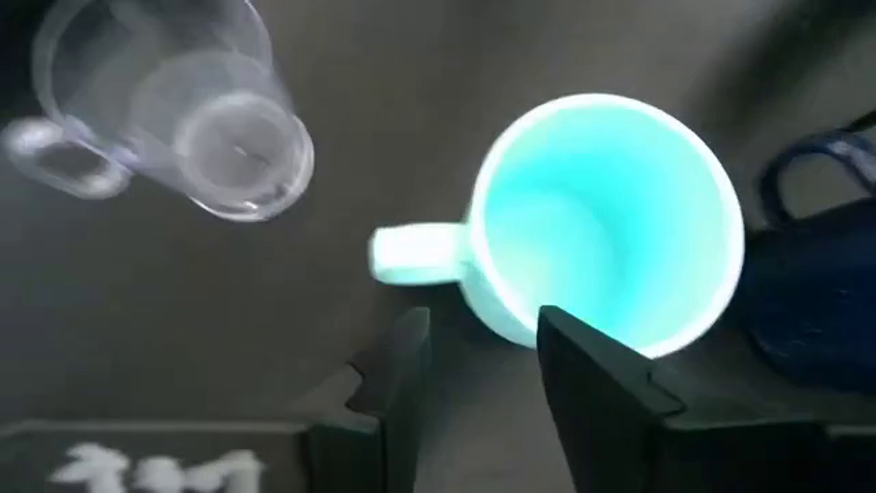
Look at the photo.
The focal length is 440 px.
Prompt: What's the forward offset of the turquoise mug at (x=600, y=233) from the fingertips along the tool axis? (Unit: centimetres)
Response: Around 10.4 cm

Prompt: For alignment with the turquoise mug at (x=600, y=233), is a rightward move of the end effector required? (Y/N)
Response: Y

